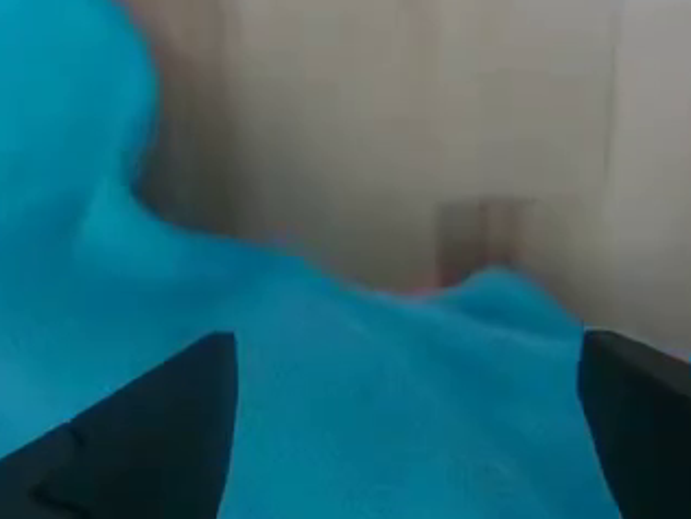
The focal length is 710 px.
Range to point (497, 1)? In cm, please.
Approx. 16.5cm
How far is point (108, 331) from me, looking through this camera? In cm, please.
Approx. 15.5cm
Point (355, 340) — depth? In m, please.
Approx. 0.152m
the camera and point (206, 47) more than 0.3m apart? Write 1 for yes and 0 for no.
0
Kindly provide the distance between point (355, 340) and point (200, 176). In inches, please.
Approx. 2.6in
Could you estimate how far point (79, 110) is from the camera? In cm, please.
Approx. 17.4cm
